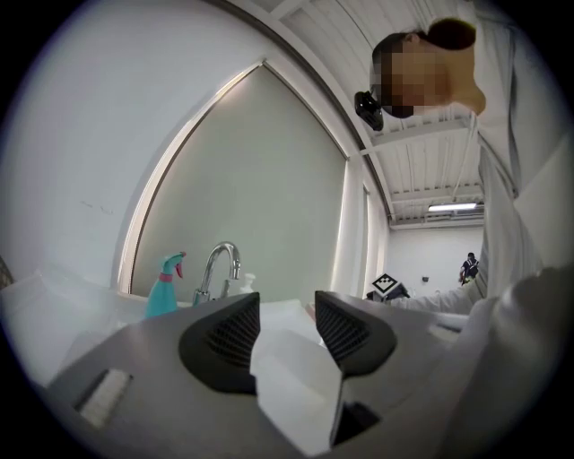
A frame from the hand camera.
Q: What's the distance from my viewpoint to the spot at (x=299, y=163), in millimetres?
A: Roughly 971 mm from the viewpoint.
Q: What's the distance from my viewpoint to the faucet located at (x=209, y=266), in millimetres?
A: Roughly 332 mm from the viewpoint.
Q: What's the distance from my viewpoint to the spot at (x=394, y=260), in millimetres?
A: Roughly 3571 mm from the viewpoint.
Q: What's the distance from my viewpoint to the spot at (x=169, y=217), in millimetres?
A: Roughly 406 mm from the viewpoint.
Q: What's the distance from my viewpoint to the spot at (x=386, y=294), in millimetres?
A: Roughly 277 mm from the viewpoint.
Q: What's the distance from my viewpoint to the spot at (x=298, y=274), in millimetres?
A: Roughly 887 mm from the viewpoint.
